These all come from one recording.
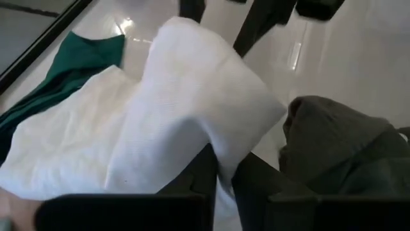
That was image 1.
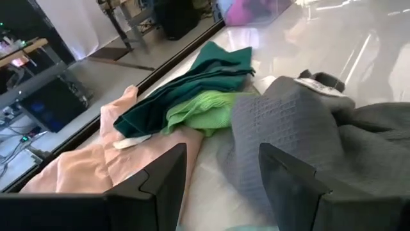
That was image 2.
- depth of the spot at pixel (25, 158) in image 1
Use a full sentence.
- The camera is separated from the spot at pixel (25, 158) in image 1 by 23.1 cm.
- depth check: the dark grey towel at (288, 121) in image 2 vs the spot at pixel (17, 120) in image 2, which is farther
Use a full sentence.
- When the dark grey towel at (288, 121) in image 2 and the spot at pixel (17, 120) in image 2 are compared by camera distance, the farther is the spot at pixel (17, 120) in image 2.
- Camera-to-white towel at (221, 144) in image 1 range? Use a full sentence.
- The range from the camera to the white towel at (221, 144) in image 1 is 8.7 cm.
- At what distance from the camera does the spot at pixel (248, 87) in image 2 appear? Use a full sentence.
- The distance from the camera to the spot at pixel (248, 87) in image 2 is 34.3 cm.
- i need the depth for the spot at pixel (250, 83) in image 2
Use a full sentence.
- The depth of the spot at pixel (250, 83) in image 2 is 34.9 cm.
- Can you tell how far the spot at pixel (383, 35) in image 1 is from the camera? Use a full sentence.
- The camera is separated from the spot at pixel (383, 35) in image 1 by 32.1 cm.
